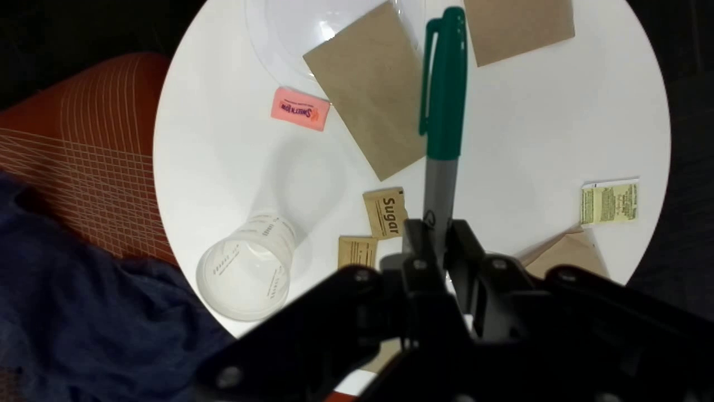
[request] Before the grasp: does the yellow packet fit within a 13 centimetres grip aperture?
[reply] yes
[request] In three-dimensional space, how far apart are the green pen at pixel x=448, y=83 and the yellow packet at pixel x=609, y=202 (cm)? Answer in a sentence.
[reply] The distance separating the green pen and the yellow packet is roughly 43.1 centimetres.
